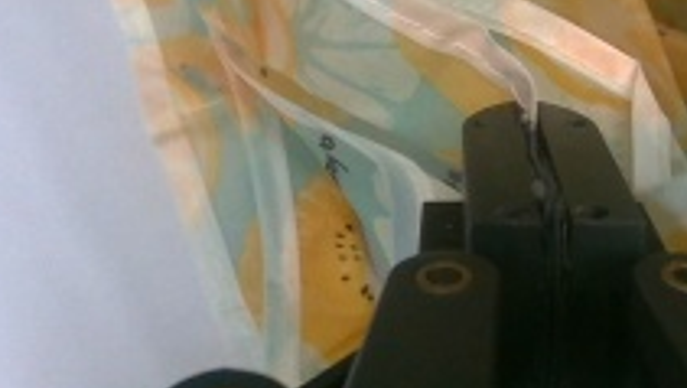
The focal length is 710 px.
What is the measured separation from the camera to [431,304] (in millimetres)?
67

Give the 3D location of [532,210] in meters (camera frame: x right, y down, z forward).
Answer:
(0.022, 0.002, 0.079)

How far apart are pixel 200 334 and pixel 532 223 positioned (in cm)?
11.2

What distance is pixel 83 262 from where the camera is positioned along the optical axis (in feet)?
0.58

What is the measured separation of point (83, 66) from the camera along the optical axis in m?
0.18

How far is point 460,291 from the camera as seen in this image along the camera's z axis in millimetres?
69

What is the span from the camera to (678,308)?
63mm

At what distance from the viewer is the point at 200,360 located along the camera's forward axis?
0.17 m

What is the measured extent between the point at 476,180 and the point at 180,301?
10.5 cm

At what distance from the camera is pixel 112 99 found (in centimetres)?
17.9

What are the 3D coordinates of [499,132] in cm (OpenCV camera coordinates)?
(2.2, -0.9, 9.9)

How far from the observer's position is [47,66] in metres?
0.18

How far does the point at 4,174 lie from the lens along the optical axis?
0.600ft

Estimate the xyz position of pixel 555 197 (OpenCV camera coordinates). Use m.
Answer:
(0.025, 0.000, 0.083)
